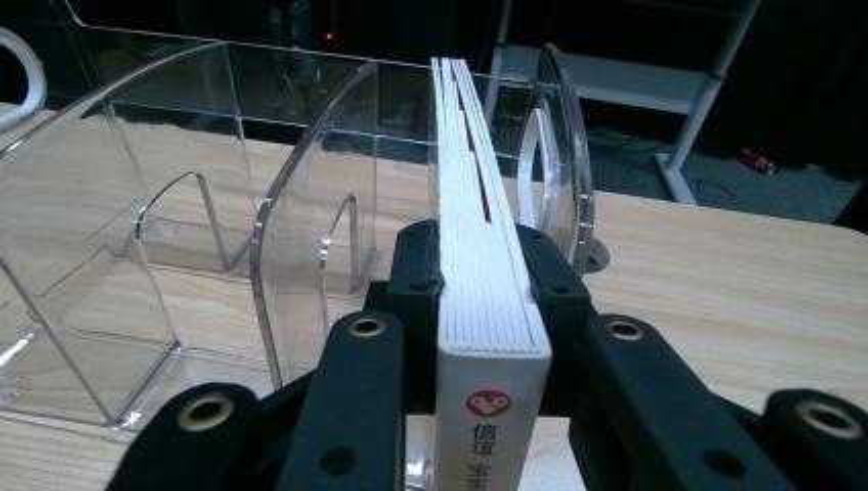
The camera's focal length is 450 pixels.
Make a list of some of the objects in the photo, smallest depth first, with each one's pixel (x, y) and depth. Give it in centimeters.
1. clear acrylic organizer: [185, 213], 31.0 cm
2. white metal stand: [690, 95], 154.6 cm
3. red can: [752, 158], 185.3 cm

